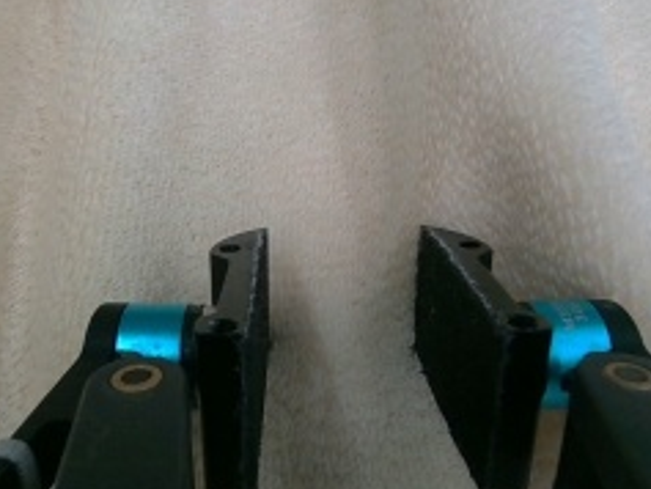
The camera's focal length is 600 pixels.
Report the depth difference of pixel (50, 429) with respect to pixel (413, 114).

-0.066 m

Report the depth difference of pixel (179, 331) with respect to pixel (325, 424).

-0.032 m

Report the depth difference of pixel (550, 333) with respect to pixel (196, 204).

-0.069 m

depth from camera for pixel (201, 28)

0.163 m

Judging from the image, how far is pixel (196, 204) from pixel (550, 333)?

0.093 m

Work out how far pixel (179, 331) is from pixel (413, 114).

0.079 m

